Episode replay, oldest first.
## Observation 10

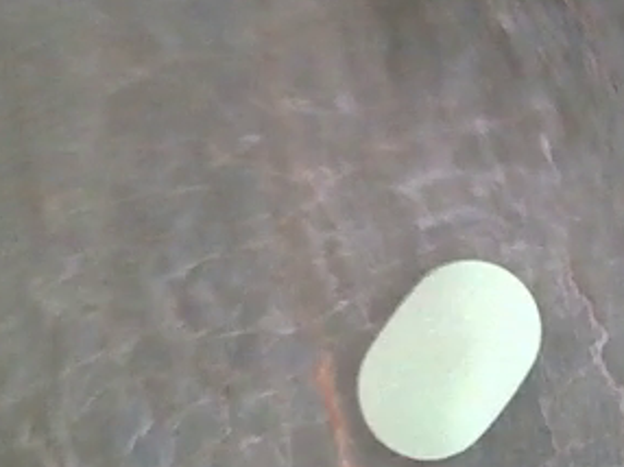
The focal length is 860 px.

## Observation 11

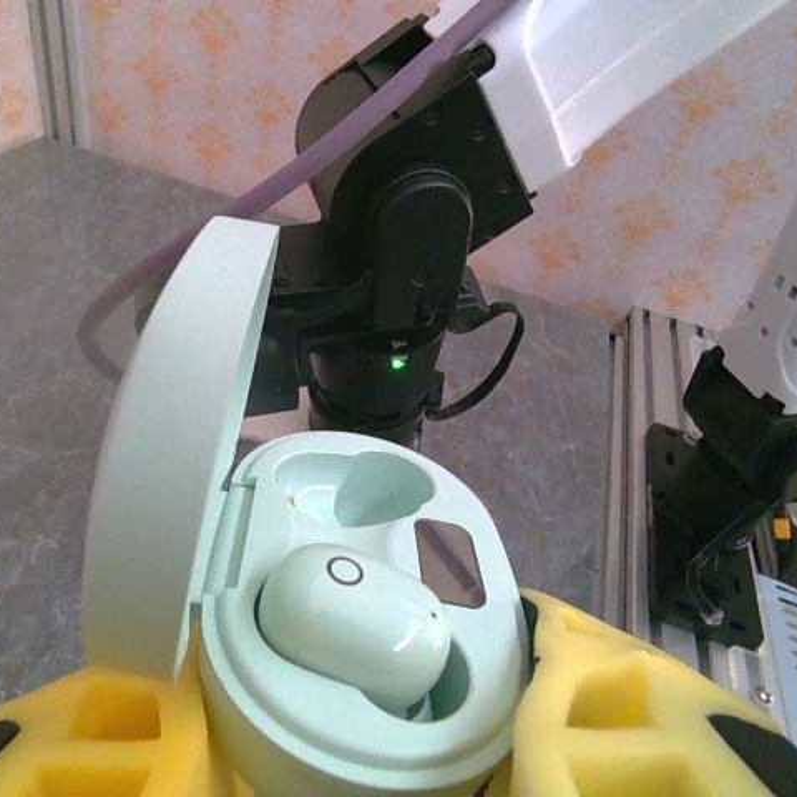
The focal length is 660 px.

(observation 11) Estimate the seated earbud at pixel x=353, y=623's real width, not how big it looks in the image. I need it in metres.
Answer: 0.014 metres.
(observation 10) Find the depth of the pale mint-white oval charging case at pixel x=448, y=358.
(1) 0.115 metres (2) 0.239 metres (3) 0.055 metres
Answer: 2
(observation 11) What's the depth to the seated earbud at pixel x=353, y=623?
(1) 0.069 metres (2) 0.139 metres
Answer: 1
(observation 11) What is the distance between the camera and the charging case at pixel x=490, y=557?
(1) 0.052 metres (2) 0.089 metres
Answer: 2
